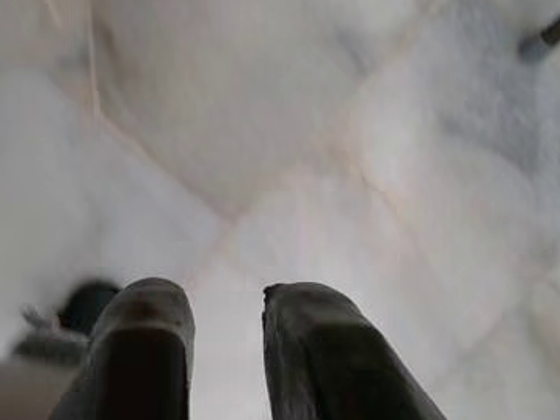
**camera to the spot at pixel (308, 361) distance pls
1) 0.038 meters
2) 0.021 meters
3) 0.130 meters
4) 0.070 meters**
4)

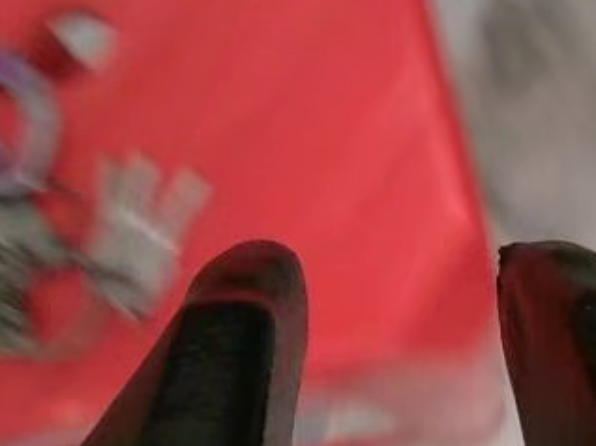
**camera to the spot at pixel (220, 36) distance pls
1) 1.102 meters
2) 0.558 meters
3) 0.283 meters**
3)

